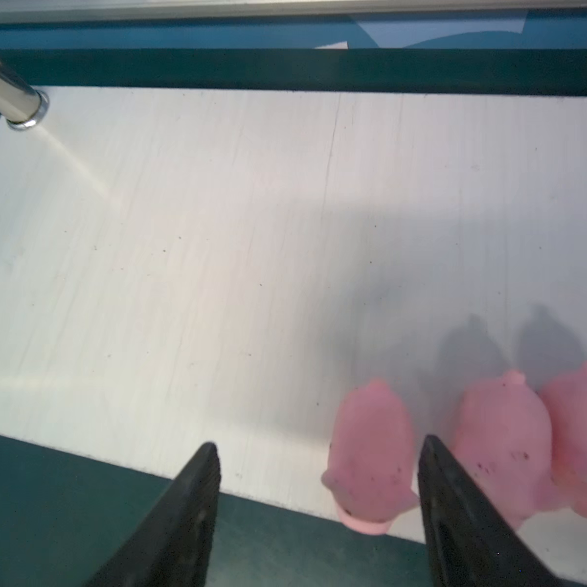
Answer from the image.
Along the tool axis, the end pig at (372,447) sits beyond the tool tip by 1.5 cm.
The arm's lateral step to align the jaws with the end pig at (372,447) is 2.3 cm right.
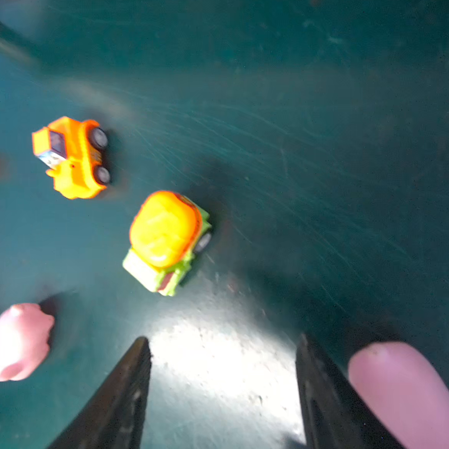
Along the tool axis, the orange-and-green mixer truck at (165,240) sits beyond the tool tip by 3.1 cm.
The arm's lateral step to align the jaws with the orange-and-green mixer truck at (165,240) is 2.0 cm left.
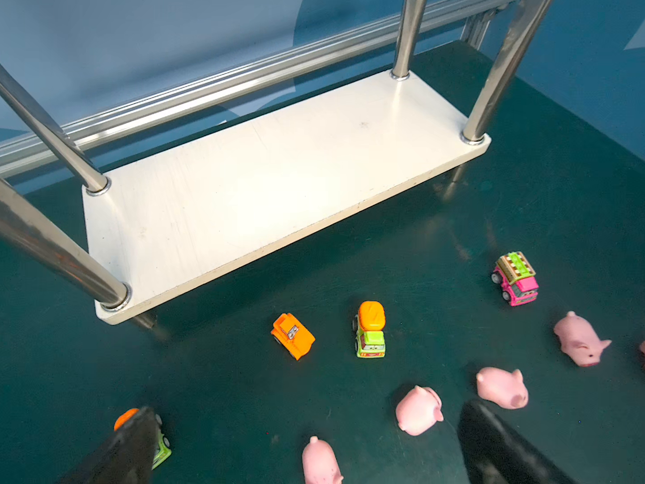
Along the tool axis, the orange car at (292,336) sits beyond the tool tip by 17.7 cm.
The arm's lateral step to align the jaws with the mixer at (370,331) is 6.8 cm right.
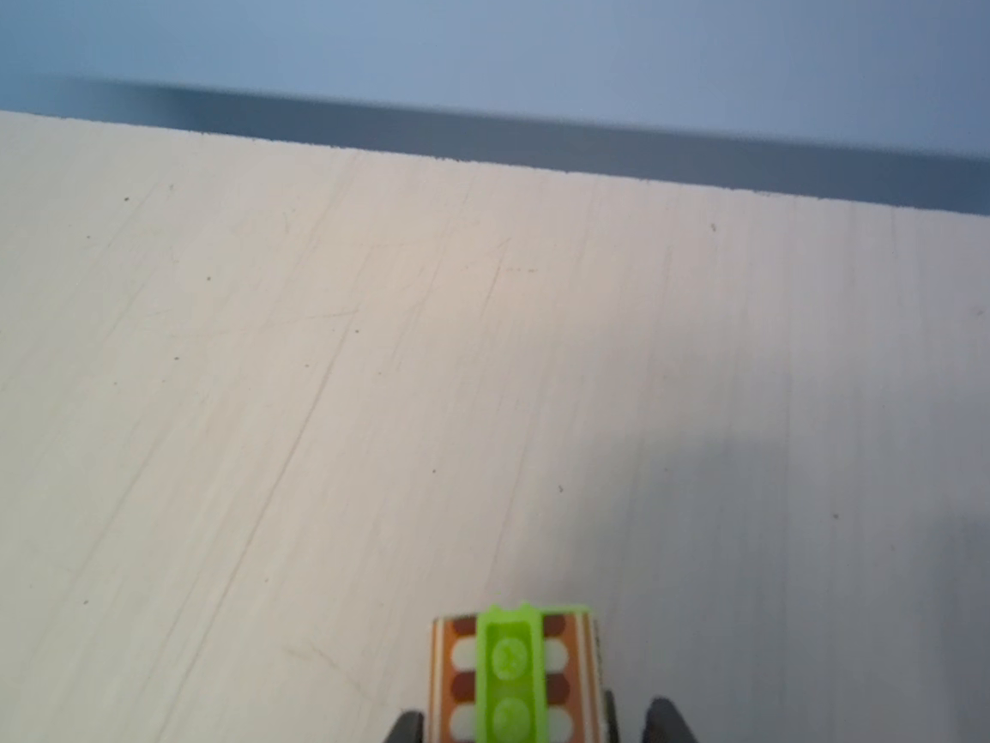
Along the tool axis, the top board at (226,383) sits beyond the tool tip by 7.5 cm.
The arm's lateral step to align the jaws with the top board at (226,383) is 7.3 cm left.
